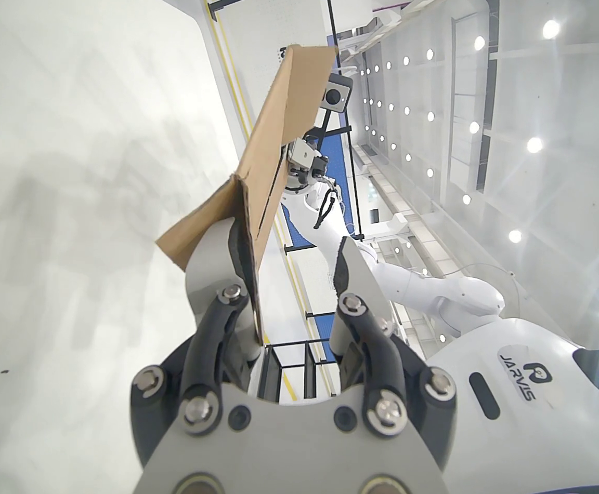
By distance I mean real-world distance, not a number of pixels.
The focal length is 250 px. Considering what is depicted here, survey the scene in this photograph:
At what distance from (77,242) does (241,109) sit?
9.980 feet

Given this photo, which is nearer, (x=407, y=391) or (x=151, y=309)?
(x=407, y=391)

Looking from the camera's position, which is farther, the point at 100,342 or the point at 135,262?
the point at 135,262

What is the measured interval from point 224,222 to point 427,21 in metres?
6.333

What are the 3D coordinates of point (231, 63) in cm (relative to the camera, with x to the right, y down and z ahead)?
(-72.9, -196.0, 254.9)

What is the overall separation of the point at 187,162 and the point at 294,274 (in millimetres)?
3539

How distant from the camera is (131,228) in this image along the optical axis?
0.849ft

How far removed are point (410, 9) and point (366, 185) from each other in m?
3.571

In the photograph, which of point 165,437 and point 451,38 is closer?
point 165,437

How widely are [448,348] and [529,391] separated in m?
0.146

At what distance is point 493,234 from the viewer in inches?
163.89

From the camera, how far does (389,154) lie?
6.662 metres

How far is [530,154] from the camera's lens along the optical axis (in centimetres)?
317.0

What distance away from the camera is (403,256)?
6.176 metres

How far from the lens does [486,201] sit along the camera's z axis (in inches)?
161.70

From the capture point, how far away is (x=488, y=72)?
136.58 inches

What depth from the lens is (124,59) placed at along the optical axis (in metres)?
0.273

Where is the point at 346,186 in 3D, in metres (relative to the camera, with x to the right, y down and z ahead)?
(0.594, -0.762, 3.147)

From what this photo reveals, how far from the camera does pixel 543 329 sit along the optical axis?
0.412m

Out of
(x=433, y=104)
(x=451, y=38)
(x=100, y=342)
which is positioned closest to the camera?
(x=100, y=342)

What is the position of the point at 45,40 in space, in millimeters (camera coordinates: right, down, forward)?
(-212, -172, 176)

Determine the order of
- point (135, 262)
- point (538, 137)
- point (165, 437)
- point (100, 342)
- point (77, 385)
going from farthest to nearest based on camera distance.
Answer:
1. point (538, 137)
2. point (135, 262)
3. point (100, 342)
4. point (77, 385)
5. point (165, 437)

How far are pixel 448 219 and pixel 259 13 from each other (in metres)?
4.904
